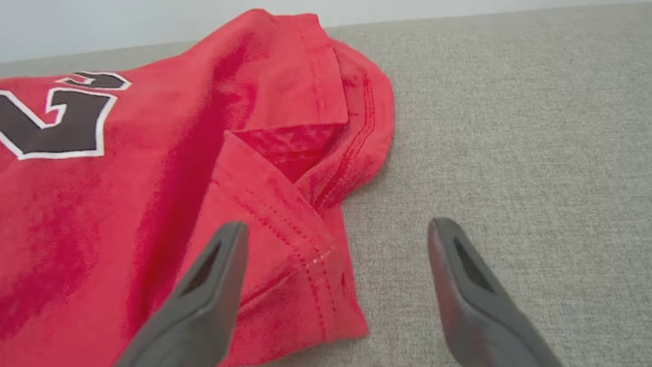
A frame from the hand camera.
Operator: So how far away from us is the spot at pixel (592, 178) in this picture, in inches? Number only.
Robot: 7.6
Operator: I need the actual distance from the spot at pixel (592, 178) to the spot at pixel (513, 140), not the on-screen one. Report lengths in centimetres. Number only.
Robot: 4.1
